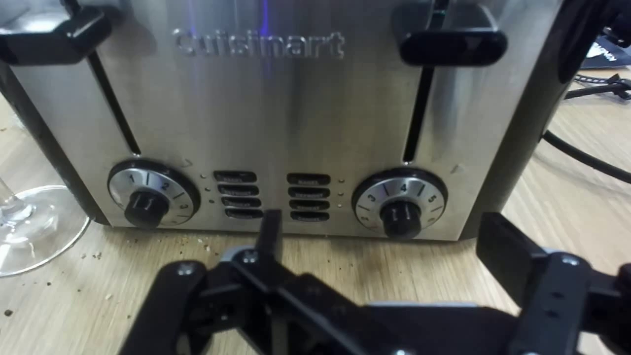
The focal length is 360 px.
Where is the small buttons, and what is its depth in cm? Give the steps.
Location: (309, 192)
Endpoints: (288, 192), (329, 193)
Apparent size = sqrt((329 - 288)^2 + (193 - 192)^2) = 41 px
Real size ≈ 2.3 cm
Depth = focal length * real size / apparent size = 360 * 2.3 / 41 = 20.2 cm
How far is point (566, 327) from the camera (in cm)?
7.9
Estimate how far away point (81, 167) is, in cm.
20.0
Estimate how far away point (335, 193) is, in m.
0.20
